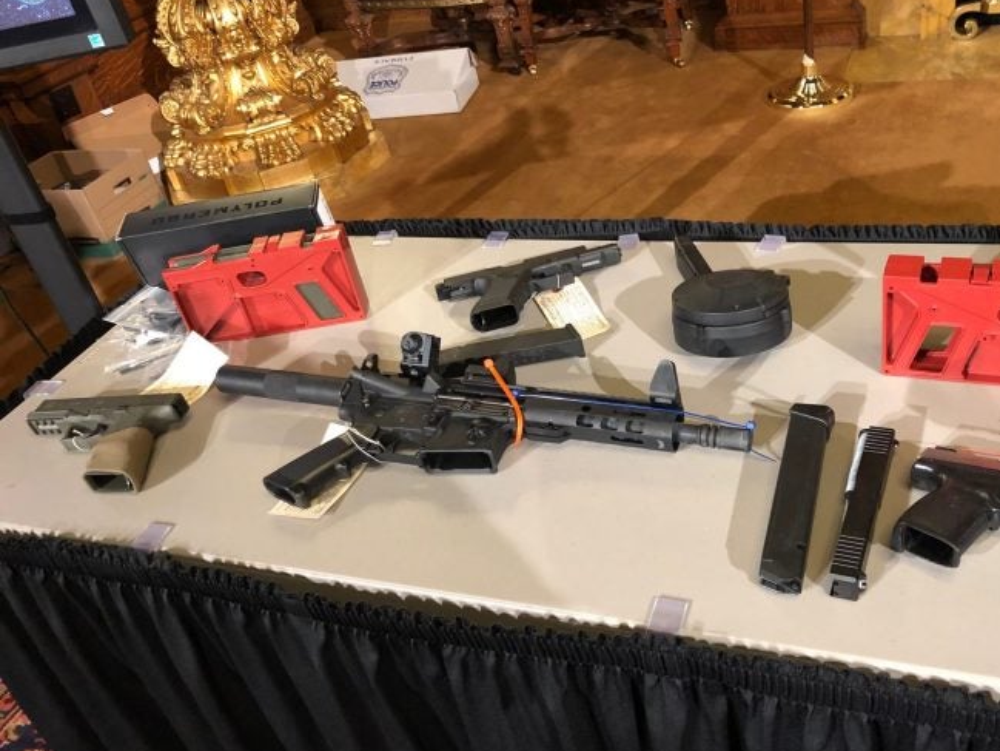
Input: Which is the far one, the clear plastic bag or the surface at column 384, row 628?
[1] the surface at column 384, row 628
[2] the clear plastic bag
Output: [2]
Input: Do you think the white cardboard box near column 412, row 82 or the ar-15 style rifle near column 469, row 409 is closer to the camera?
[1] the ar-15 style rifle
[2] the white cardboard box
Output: [1]
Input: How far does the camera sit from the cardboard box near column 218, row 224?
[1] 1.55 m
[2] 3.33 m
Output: [1]
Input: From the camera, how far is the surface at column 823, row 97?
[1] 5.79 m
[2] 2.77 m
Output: [2]
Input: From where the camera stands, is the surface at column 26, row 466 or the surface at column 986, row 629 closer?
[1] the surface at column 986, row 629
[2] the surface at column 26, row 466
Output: [1]
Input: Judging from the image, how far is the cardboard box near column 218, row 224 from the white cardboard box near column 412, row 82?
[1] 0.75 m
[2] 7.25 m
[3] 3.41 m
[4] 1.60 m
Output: [4]
